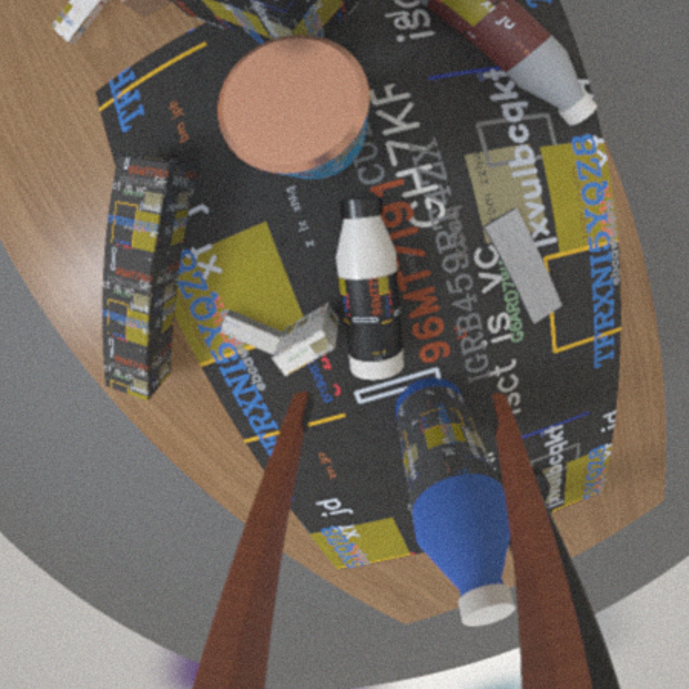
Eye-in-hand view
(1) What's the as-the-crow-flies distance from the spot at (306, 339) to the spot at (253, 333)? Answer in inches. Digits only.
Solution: 2.7
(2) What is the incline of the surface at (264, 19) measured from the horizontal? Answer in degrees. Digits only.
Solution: 90
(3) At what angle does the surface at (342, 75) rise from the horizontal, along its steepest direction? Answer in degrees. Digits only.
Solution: 0
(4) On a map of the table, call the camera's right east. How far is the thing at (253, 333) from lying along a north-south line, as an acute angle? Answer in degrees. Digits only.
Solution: 70
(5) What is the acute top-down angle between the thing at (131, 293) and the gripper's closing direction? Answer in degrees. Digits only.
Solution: 70
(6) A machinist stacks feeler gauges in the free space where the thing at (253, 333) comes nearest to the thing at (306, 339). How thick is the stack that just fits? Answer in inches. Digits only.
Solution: 0.2
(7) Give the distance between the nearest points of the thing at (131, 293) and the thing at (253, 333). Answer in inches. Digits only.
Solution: 2.0
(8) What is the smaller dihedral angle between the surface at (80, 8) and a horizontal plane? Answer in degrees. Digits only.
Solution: 1
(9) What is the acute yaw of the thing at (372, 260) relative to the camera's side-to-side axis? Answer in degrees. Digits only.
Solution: 83
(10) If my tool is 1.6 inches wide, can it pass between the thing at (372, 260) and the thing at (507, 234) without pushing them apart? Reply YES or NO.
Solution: YES
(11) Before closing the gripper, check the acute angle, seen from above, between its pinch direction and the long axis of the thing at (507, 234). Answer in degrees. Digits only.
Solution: 57
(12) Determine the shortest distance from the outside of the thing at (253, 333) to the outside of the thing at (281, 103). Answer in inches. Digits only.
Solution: 4.9
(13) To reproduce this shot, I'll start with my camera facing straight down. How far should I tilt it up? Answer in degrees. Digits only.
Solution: 24
